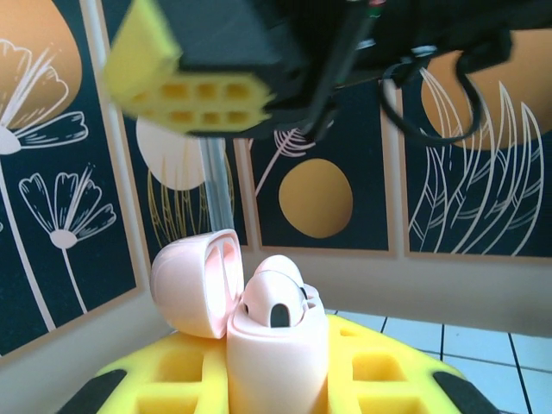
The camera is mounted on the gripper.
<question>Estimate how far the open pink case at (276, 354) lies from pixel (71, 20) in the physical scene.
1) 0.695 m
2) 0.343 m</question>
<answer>1) 0.695 m</answer>
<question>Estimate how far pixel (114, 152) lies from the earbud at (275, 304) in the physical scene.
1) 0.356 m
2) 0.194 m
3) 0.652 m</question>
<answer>3) 0.652 m</answer>
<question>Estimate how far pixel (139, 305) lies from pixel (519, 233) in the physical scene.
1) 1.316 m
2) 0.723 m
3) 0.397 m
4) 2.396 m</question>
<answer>2) 0.723 m</answer>
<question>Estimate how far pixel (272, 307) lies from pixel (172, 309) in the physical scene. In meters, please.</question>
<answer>0.021 m.</answer>
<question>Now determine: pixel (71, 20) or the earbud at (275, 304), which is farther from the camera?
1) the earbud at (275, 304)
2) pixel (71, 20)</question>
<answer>2) pixel (71, 20)</answer>
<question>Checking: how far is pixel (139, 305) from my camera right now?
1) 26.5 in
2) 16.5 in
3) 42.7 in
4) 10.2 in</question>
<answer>1) 26.5 in</answer>
